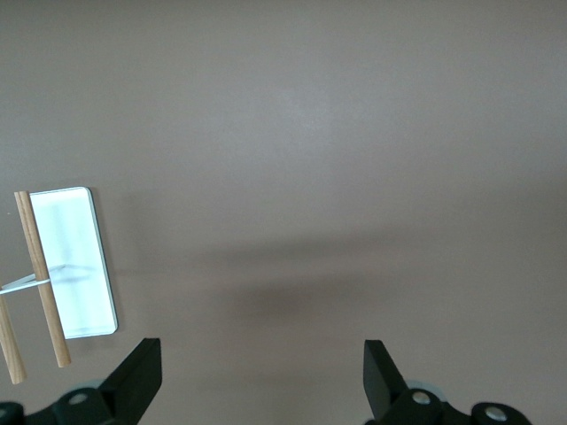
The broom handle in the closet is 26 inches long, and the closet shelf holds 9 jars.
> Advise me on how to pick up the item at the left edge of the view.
Grip it gently by a firm part and lift slowly, so that its attached pieces don't twist or pull apart.
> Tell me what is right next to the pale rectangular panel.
A light wooden rod runs along the left side of the panel.
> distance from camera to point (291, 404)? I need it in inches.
22.6 inches
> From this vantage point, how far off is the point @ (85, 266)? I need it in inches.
21.4 inches
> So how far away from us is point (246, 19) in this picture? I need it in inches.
19.2 inches
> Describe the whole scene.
A plain grey-brown surface fills most of the view, with soft shadows and reflections across it. At the left edge are two wooden rods with a thin white strip between them and a pale rectangular panel beside them. Two black gripper fingers reach in from the bottom.
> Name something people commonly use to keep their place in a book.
A bookmark
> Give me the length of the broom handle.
26 inches
